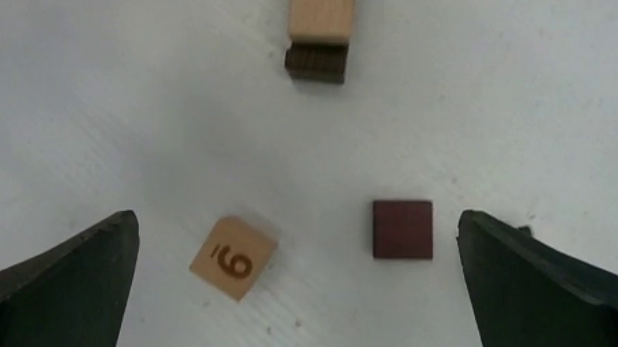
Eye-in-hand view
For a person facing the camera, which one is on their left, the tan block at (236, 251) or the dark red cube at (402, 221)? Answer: the dark red cube
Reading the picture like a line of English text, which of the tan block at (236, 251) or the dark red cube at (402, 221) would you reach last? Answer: the dark red cube
